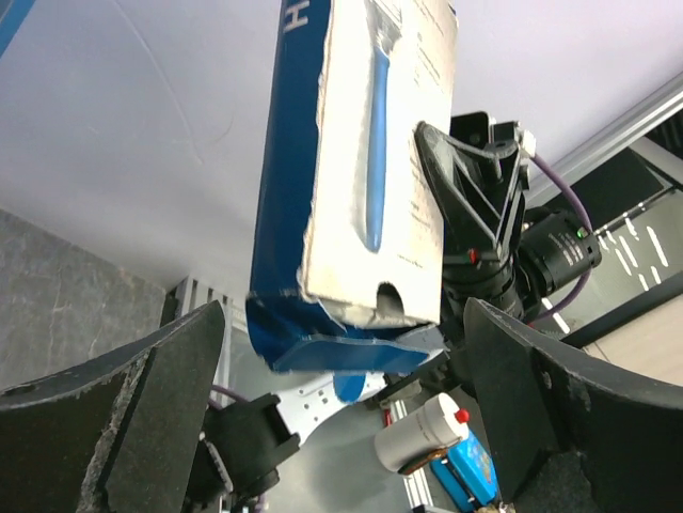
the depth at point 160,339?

10.3 centimeters

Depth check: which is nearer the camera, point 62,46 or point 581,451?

point 581,451

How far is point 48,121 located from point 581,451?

58.6 centimeters

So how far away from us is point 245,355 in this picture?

67.3 centimeters

